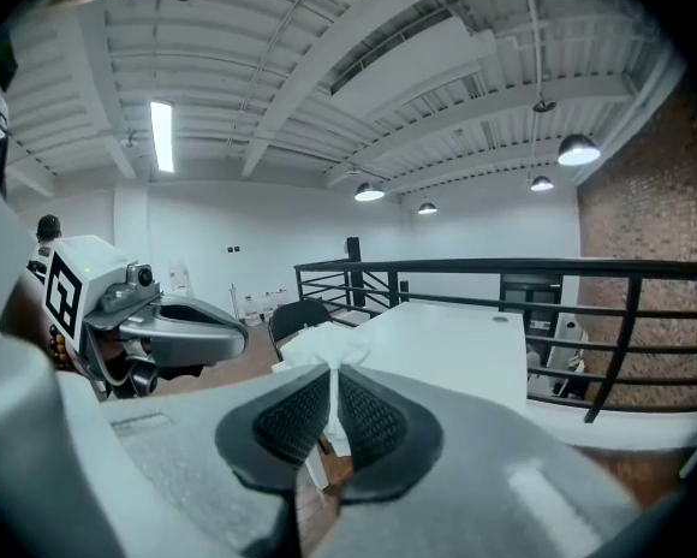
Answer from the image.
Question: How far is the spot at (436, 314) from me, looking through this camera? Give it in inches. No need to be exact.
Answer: Its depth is about 32 inches.

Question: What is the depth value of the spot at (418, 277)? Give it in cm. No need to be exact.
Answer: Around 576 centimetres.

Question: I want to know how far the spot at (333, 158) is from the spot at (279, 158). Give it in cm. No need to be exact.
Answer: They're about 101 centimetres apart.

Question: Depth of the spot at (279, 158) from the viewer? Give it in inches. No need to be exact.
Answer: Estimated at 108 inches.

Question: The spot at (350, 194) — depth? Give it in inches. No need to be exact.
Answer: It's about 168 inches away.

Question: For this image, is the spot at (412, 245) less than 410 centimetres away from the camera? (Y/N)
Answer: N.

